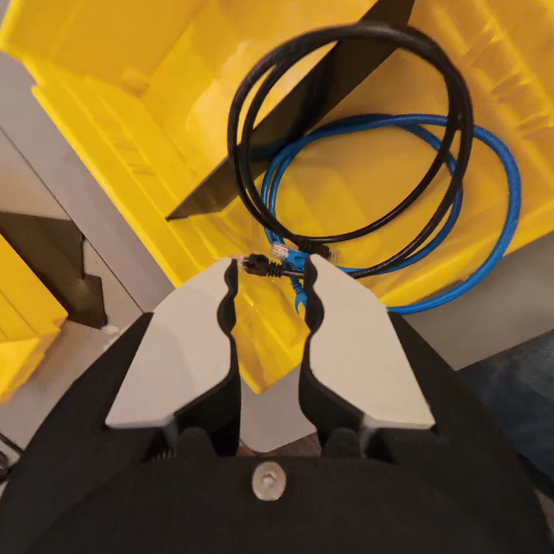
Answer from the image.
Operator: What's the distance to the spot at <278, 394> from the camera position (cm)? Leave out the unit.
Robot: 30.4
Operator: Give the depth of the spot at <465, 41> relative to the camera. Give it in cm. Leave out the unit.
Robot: 15.0
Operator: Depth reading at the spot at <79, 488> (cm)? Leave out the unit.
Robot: 5.0
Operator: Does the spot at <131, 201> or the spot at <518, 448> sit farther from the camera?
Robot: spot at <518, 448>
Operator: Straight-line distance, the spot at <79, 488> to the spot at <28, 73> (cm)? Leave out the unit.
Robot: 42.1
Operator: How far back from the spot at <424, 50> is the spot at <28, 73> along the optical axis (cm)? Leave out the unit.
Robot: 16.4
